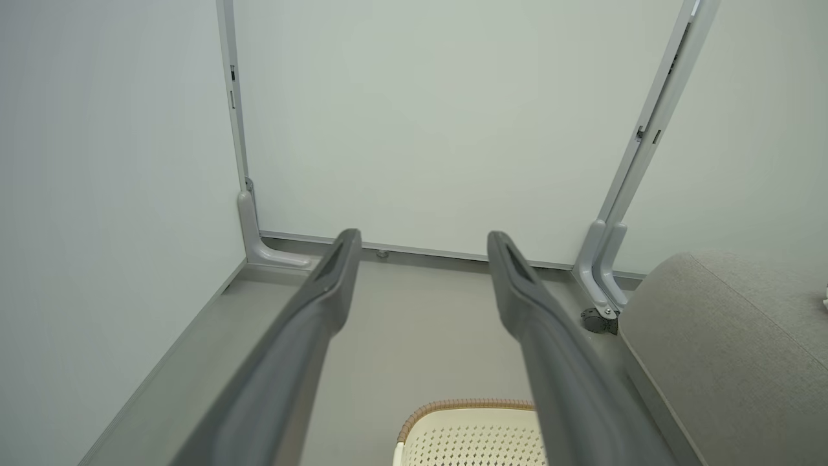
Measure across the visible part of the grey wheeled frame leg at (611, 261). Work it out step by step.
Actual size ≈ 20.1 cm
Opposite edges: (611, 227), (611, 299)
Apparent size = 299 − 227 = 72 px
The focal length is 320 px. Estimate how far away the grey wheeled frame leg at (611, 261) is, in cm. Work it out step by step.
Depth = focal length × actual size / apparent size = 320 × 20.1 / 72 = 89.3 cm
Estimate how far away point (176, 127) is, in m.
0.48
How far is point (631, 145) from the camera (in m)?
0.79
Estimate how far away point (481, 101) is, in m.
0.73
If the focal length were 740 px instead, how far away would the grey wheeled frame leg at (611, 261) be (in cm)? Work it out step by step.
Depth = focal length × actual size / apparent size = 740 × 20.1 / 72 = 206.6 cm
